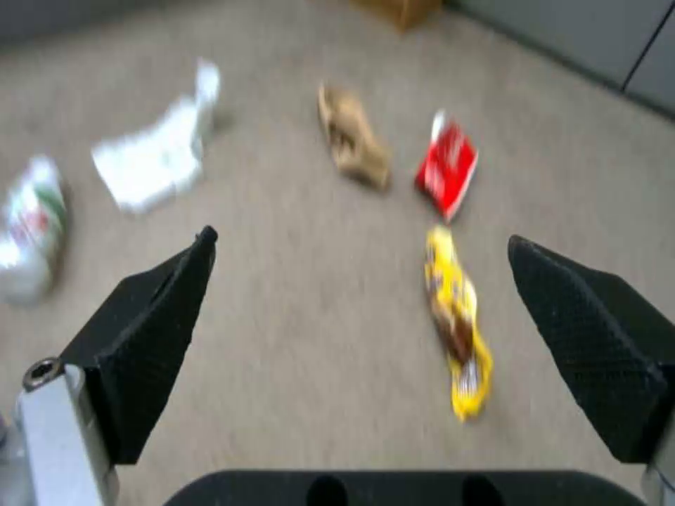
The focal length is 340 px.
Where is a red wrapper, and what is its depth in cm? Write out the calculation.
Pixel: (446, 171)
Edges: (424, 159), (470, 181)
Size in pixels = √((470 − 424)² + (181 − 159)²) = 51 px
Actual size ≈ 8.3 cm
Depth = focal length × actual size / size in pixels = 340 × 8.3 / 51 = 55.3 cm
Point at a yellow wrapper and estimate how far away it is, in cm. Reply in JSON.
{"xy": [444, 275], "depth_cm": 42.3}
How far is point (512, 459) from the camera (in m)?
0.329
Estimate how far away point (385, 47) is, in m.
0.827
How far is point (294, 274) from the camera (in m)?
0.404
